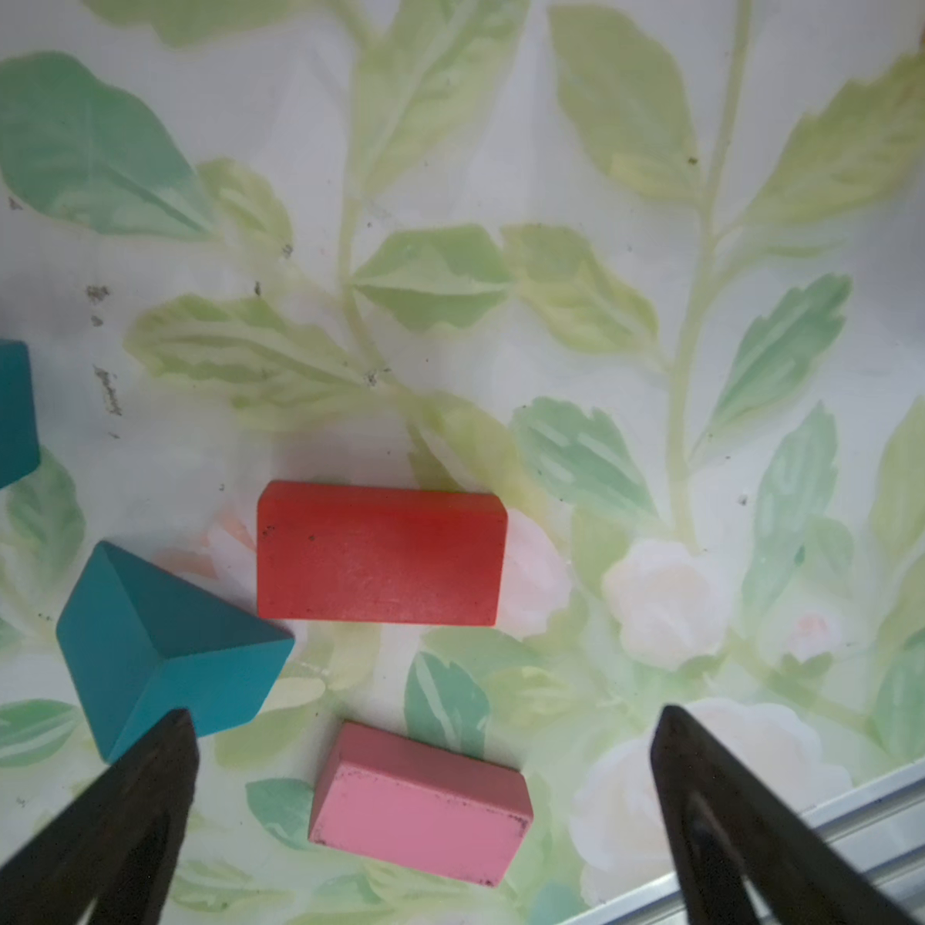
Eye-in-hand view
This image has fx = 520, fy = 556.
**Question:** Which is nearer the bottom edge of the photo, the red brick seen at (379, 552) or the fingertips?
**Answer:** the fingertips

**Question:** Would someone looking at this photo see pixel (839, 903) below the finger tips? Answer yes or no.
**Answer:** yes

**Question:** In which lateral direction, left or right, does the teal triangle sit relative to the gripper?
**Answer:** left

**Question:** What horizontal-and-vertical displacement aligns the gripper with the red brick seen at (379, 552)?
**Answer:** left by 13 mm, then up by 9 mm

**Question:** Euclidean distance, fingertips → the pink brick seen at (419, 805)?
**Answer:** 67 mm

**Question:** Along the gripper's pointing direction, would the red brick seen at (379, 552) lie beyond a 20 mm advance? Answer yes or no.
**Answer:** yes

